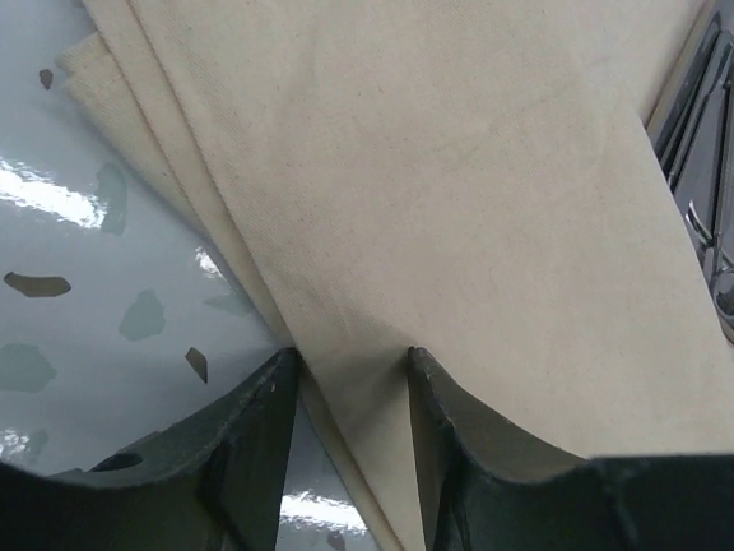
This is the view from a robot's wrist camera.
Q: Depth estimate for pixel <166, 123>, please.
A: 128 millimetres from the camera.
Q: What's the distance to pixel <301, 177> from the camera position?
A: It's 139 millimetres away.
Q: Which is more close to camera, pixel <74, 394> or pixel <676, 438>?
A: Pixel <74, 394> is closest.
Q: Quick one: depth of pixel <388, 281>?
A: It's about 149 millimetres away.
Q: Tell me how far into the scene pixel <356, 322> sits, measured from the camera.
A: It's about 146 millimetres away.
Q: Range to pixel <218, 22>?
A: Maybe 130 millimetres.
